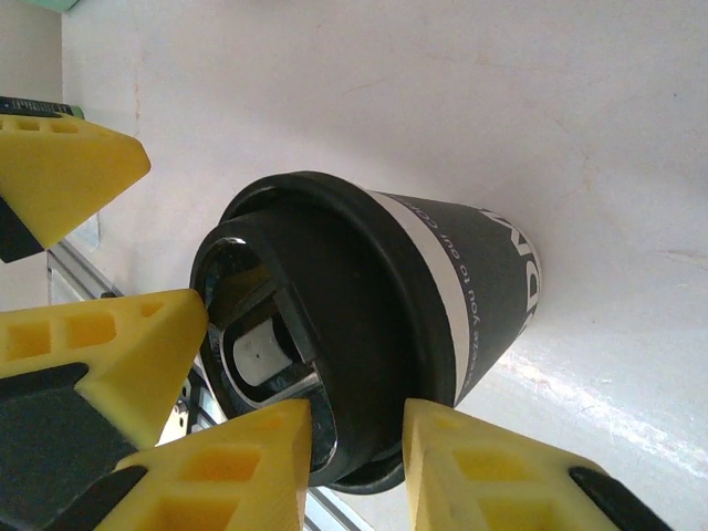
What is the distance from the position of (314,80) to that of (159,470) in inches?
9.31

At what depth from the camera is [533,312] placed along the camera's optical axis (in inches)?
7.24

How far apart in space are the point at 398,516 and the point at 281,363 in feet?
0.646

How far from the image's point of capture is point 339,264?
9.7cm

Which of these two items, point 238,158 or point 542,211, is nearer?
point 542,211

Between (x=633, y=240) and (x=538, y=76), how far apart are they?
0.075 meters

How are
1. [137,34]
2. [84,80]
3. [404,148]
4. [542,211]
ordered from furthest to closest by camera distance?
[84,80]
[137,34]
[404,148]
[542,211]

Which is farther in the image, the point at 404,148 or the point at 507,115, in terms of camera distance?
the point at 404,148

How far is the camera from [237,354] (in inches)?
4.70

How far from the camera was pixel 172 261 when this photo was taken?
15.51 inches

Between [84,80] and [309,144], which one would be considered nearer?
[309,144]

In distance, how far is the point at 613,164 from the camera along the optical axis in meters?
0.162

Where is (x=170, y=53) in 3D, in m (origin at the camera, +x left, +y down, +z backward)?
(0.148, -0.173, -0.353)

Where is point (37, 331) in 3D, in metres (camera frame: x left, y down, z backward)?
(0.072, 0.015, -0.099)

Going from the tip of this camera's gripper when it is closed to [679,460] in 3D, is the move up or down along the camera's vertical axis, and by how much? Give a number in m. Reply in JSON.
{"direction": "down", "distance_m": 0.039}

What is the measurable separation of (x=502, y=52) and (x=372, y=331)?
15.0 cm

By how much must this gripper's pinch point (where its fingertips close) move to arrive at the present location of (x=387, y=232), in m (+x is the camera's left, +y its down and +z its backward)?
(-0.007, -0.041, -0.006)

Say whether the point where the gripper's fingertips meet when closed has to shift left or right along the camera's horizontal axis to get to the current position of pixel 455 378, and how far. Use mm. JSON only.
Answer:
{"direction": "right", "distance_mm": 23}

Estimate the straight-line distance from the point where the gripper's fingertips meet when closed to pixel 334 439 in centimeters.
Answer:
0.6

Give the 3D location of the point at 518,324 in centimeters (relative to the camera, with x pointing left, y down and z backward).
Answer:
(-6.2, 2.2, -16.1)

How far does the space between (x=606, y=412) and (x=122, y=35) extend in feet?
1.569

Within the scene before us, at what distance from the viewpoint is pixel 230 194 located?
32.3 centimetres

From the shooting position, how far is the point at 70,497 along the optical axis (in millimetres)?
106

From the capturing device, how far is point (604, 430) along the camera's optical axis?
176 millimetres

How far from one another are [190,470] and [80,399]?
1.58 inches

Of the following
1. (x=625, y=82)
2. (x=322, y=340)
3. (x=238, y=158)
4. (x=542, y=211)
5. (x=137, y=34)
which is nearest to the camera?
(x=322, y=340)

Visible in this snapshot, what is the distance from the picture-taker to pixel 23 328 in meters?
0.097
